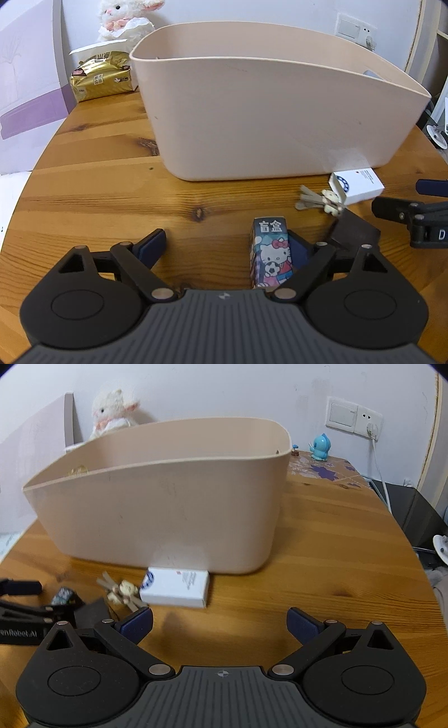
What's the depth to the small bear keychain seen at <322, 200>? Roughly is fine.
About 7 inches
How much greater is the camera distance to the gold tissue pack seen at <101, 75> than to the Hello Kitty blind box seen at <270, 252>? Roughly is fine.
About 7 inches
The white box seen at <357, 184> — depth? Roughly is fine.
About 7 inches
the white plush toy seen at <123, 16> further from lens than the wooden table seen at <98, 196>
Yes
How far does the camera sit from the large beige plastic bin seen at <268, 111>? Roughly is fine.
About 5 inches
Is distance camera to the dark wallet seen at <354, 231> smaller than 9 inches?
Yes
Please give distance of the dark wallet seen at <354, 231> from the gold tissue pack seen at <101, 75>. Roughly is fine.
About 17 inches
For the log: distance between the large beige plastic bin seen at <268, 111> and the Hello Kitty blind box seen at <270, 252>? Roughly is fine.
About 3 inches
